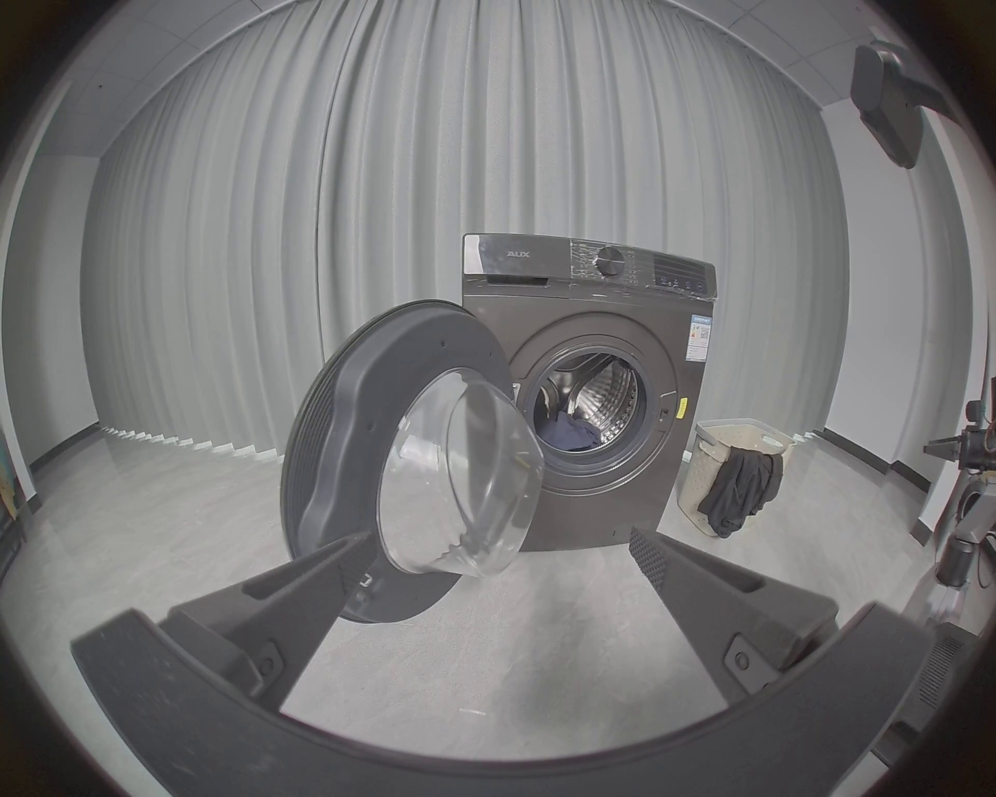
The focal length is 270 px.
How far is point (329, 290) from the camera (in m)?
0.932
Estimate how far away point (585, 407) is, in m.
0.907
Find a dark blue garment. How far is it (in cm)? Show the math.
Pixel: (568, 433)
Endpoints: (544, 423), (597, 445)
Size in pixels = sqrt((597 - 544)^2 + (445 - 423)^2) = 57 px
Real size ≈ 17.3 cm
Distance from the camera = focal length * real size / size in pixels = 270 * 17.3 / 57 = 81.9 cm
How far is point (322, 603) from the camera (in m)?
0.061
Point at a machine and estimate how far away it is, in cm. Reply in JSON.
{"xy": [599, 328], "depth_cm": 55.3}
